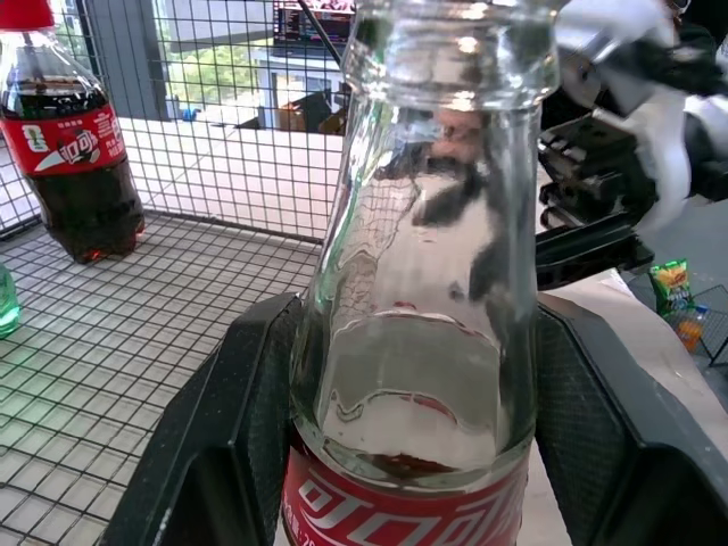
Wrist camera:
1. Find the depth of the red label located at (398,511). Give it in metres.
The camera is 0.070 m from the red label located at (398,511).
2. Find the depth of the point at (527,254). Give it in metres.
The camera is 0.076 m from the point at (527,254).
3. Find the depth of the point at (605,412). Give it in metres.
The camera is 0.061 m from the point at (605,412).
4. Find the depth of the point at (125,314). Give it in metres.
The camera is 0.272 m from the point at (125,314).
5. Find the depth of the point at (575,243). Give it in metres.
The camera is 0.175 m from the point at (575,243).
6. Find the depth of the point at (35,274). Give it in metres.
The camera is 0.300 m from the point at (35,274).
